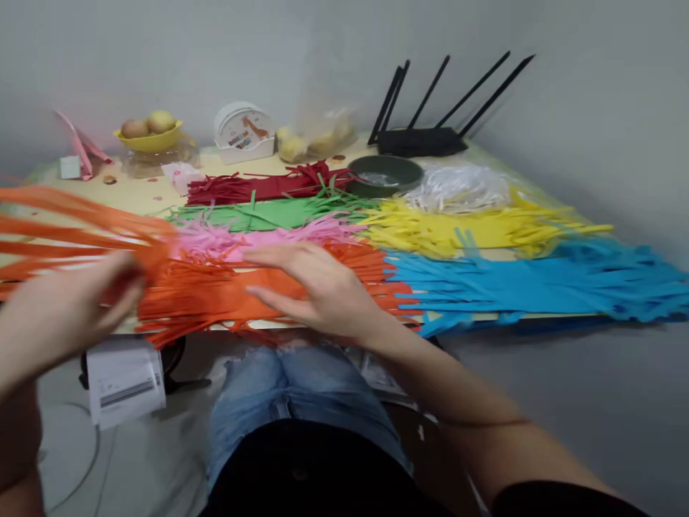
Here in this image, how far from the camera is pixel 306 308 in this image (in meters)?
0.196

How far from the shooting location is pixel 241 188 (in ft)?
1.804

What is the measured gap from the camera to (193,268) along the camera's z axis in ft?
1.209

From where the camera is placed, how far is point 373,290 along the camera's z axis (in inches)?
18.41

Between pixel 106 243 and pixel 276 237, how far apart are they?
0.347 m

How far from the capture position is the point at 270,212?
536 mm

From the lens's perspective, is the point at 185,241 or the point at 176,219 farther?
the point at 176,219

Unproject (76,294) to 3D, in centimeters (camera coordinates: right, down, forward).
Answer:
(-15.9, 3.0, 8.9)

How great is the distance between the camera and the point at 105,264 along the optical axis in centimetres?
10.6

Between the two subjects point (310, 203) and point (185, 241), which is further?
point (310, 203)

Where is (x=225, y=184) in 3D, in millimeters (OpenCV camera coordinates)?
(-295, -272, 553)

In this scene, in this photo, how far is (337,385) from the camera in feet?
1.580

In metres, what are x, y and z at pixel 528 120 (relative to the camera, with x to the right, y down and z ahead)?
(0.481, -0.533, 0.969)

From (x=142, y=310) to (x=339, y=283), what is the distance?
1.219ft

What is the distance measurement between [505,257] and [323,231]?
0.346 metres

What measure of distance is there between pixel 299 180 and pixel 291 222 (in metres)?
0.200

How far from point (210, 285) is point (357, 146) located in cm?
73.5

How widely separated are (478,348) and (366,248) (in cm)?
86.3

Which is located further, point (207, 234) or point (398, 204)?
point (398, 204)

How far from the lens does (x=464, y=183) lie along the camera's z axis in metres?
0.588

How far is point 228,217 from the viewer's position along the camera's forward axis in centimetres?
47.8
